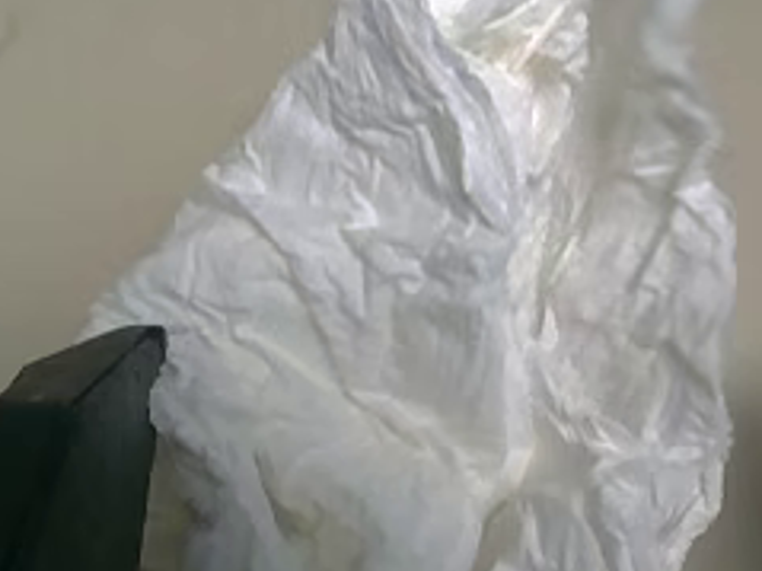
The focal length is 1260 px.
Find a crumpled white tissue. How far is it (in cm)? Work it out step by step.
Position in the image: (479, 393)
Endpoints: (166, 365), (723, 387)
Size in the image = √((723 - 166)² + (387 - 365)²) = 557 px
True size ≈ 5.5 cm
Distance from the camera = focal length · true size / size in the image = 1260 · 5.5 / 557 = 12.4 cm
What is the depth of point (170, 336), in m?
0.13
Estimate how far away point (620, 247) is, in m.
0.13
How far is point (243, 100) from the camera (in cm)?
16.0
